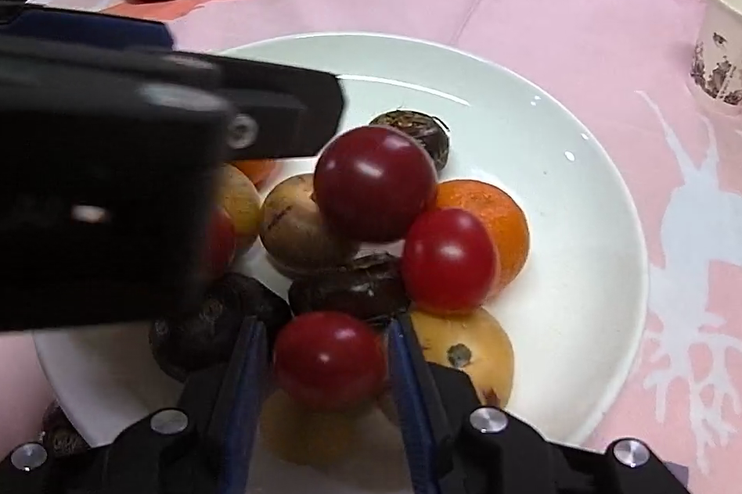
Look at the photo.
Query: Distance from the white plate @ (573, 314) to the small red tomato @ (447, 254)? Measure in centimeters.
Result: Approx. 7.6 cm
Query: How far does the camera sit from the cherry tomato @ (373, 177)? Measure in centimeters.
Result: Approx. 15.1 cm
Query: will need to grip the small red tomato @ (447, 254), how wide is it
Measure in centimeters.
Result: Approx. 2.8 cm
Query: distance from camera to the small red tomato @ (447, 254)? Measure in centimeters.
Result: Approx. 13.3 cm
Query: How far into the scene is the white plate, counting from the camera? Measure in centimeters.
Result: Approx. 16.7 cm
